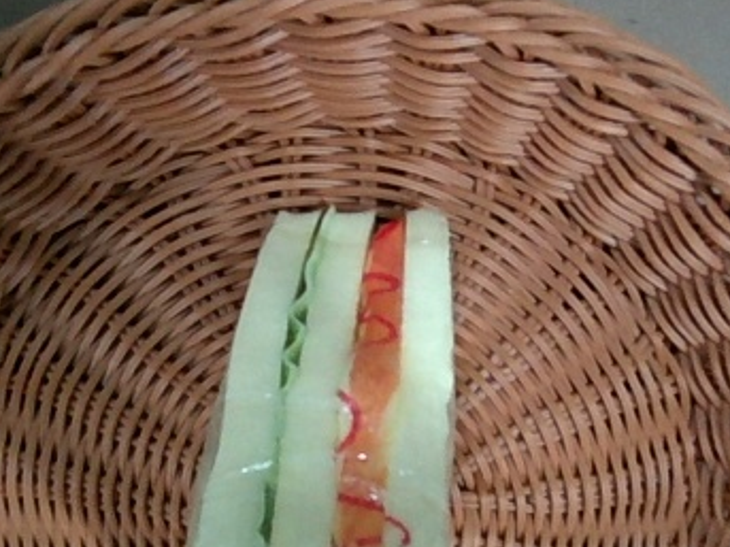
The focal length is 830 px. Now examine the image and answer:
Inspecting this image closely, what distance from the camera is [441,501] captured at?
172mm

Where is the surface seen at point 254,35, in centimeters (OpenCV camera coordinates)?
(-2.5, -5.5, 19.3)

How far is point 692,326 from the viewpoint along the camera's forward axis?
0.226m

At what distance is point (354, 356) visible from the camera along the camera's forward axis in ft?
0.616

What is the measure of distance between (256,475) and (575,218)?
0.116m

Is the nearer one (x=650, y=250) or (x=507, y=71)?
(x=507, y=71)

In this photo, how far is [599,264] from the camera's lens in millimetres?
235

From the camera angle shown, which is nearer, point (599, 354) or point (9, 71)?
point (9, 71)

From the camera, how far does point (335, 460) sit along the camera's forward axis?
17.1 cm

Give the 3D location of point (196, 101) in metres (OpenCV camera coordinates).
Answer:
(-0.043, -0.044, 0.213)

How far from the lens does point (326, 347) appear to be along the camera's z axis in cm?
19.1

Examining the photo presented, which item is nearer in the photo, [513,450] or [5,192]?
[5,192]

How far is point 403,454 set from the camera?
0.174m

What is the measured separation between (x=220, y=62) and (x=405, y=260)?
2.57 inches

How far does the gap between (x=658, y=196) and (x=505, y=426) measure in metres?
0.078

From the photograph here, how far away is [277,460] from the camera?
17.3 cm

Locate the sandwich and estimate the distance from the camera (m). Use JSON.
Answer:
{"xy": [337, 505], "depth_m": 0.165}

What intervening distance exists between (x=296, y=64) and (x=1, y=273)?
0.100 m
